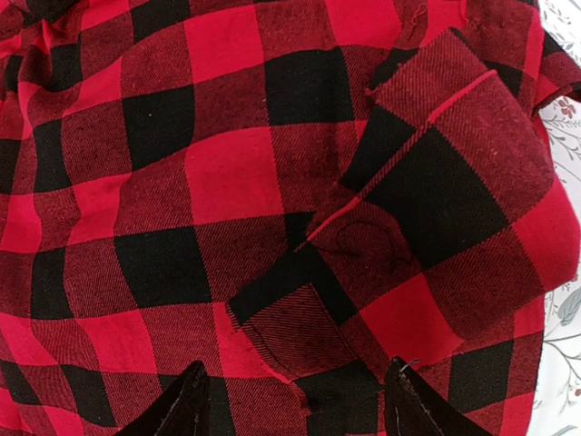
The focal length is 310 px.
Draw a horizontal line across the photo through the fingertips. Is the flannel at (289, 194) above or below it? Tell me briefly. In the photo, the flannel at (289, 194) is above the fingertips.
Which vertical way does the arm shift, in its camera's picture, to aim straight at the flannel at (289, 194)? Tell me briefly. Go up.
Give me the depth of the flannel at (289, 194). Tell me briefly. I'd say 134 mm.
